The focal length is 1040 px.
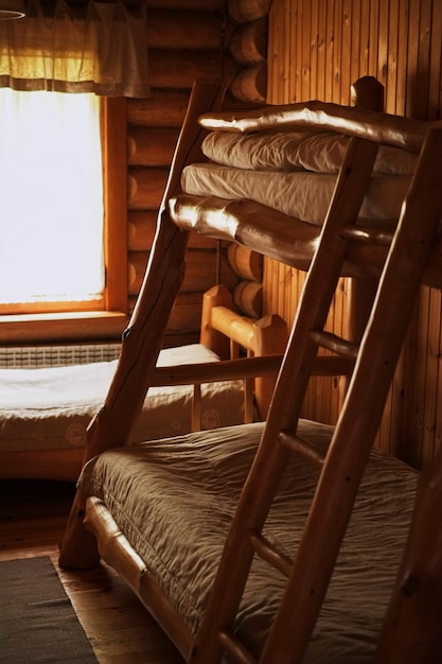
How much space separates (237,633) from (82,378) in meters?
3.11

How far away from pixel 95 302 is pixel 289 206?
10.6ft

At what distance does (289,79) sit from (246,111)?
2019mm

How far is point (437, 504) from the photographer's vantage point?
7.30 ft

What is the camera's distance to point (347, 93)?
16.6 ft

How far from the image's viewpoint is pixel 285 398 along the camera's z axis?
9.50 feet

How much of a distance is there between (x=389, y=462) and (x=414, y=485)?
225mm

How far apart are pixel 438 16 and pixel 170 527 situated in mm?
2232

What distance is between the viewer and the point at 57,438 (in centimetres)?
509

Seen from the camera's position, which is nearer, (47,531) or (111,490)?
(111,490)

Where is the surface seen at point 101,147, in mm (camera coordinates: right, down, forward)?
(-713, -1095, 6191)

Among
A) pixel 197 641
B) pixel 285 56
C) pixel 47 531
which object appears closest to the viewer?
pixel 197 641

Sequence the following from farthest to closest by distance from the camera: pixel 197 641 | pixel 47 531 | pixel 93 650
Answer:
pixel 47 531 → pixel 93 650 → pixel 197 641

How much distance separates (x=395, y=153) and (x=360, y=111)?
150mm

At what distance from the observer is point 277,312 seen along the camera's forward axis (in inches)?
239

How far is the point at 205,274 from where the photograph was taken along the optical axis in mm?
6539

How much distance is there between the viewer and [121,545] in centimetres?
385

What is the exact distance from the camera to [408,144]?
262 cm

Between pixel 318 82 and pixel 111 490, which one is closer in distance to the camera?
pixel 111 490

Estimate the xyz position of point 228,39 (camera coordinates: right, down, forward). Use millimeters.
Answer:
(45, -1777, 6324)

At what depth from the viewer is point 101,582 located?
4422 millimetres

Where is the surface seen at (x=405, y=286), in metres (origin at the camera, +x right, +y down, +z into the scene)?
(0.44, -0.11, 2.48)

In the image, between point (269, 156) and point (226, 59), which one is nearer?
point (269, 156)
